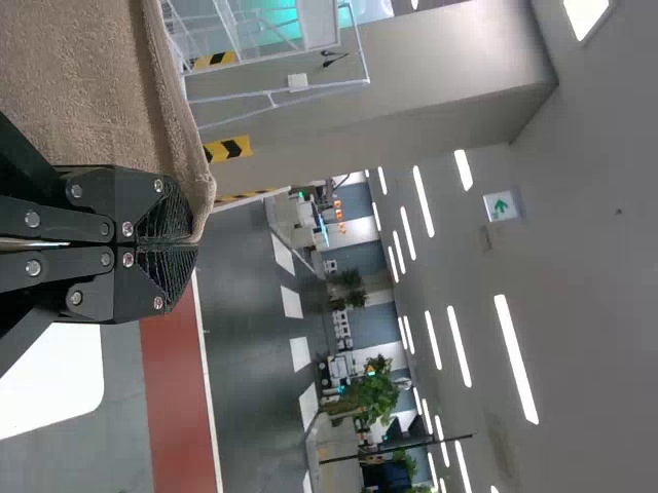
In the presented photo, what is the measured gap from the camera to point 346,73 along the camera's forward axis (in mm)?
2527

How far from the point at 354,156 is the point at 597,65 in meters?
1.508

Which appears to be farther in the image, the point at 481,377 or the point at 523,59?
the point at 481,377

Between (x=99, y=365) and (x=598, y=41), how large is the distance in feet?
8.215

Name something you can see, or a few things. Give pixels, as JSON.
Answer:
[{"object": "towel", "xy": [93, 83]}]

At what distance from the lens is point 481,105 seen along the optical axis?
2.530 metres

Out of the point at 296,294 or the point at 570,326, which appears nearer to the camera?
the point at 570,326

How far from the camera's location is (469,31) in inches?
98.64

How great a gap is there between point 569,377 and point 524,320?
0.683 meters

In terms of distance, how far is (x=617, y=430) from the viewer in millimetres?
2542

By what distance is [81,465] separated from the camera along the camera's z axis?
5.479 feet

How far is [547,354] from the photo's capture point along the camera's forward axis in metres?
3.312

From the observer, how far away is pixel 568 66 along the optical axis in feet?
7.499

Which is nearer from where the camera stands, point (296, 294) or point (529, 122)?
point (529, 122)

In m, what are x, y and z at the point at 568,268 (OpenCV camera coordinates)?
(1.597, 0.168, 2.742)

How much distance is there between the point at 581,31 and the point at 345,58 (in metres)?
1.302

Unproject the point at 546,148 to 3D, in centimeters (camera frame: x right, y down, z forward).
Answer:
(143.0, -64.6, 270.4)

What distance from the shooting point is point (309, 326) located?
30.951ft
